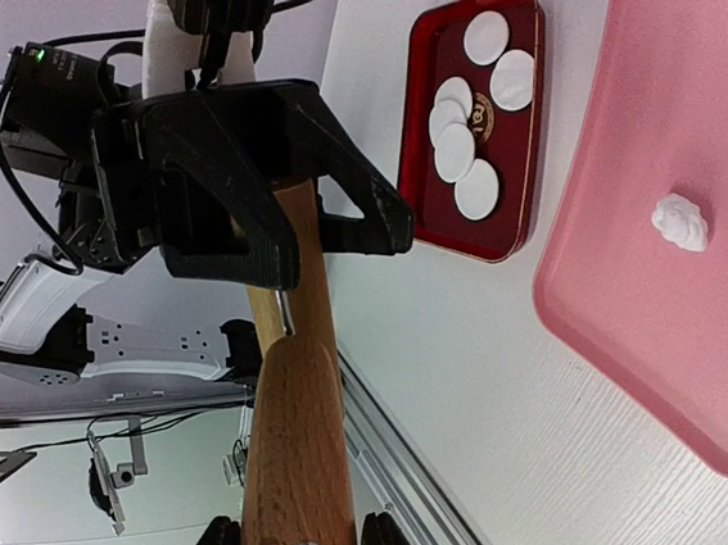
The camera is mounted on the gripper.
Query: A graduated filter darkens the photo progressively toward its top edge. Which of the dough at <487, 32> or the rolling pin at <298, 484> gets darkened more?
Result: the dough
Query: If a scanner read the photo column by column starting from the left, which would it reach first: the rolling pin at <298, 484> or the dough at <487, 32>?
Result: the rolling pin
Query: If something is placed just left of the dough at <487, 32> in the picture, is it on the side of the dough at <487, 32> that faces the rolling pin at <298, 484>?
Result: yes
Query: Suppose someone stood far beyond both objects, looking straight back toward the camera. Which would be farther from them, the dough at <487, 32> or the rolling pin at <298, 484>?
Result: the rolling pin
